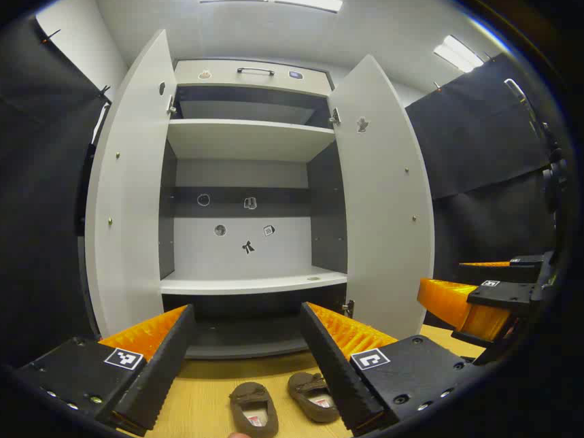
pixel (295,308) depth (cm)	74.6
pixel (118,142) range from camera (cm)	20.5
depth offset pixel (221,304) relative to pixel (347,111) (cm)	16.9
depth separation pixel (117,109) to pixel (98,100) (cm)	49.8
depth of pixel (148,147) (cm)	33.5
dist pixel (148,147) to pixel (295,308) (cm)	73.8
